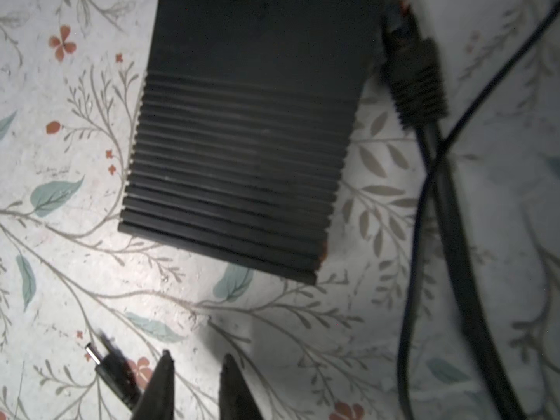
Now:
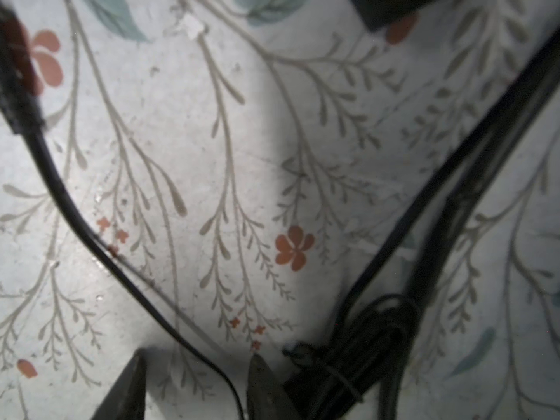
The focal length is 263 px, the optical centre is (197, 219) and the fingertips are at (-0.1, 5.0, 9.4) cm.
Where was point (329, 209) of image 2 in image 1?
[356, 379]
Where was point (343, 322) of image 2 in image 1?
out of view
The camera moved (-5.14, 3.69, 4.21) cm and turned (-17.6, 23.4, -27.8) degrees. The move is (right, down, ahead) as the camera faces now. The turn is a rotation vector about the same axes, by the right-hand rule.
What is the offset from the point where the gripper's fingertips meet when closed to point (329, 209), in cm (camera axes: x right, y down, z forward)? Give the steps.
In image 1: (356, 379)
Lens distortion: small
Corrected for the turn = (356, 379) rotated by (17.6, -23.4, 27.8) degrees = (171, 296)
Shift in x = 171 − 329 = -158 px
Pixels from centre = 171 − 197 = -26 px
Depth = (focal length × move right − pixels from centre × move ahead) / shift = (263 × (-5.14) − (-26) × 4.21) / (-158) = (-1351.82 − (-109.46)) / (-158) = -1242.36 / (-158) = 7.9 cm
Right of the camera = (x − centre x) × depth / focal length = (329 − 197) × 7.9 / 263 = 4.0 cm
Down from the camera = (y − centre y) × depth / focal length = (209 − 219) × 7.9 / 263 = -0.3 cm
From the fingertips = (right, down, depth) − fingertips = (4.0, -0.3, 7.9) − (-0.1, 5.0, 9.4) = (4.1, -5.3, -1.5) cm
Would the fingertips close on that exact spot? no
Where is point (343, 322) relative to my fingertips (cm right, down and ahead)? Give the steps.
In image 1: out of view, so can't triangulate
Depth ≈ 9.6 cm
Right of the camera ≈ 5.3 cm
Down from the camera ≈ 3.5 cm
From the fingertips = (right, down, depth) − fingertips = (5.3, 3.5, 9.6) − (-0.1, 5.0, 9.4) = (5.4, -1.5, 0.2) cm
Would the fingertips close on that exact spot? no
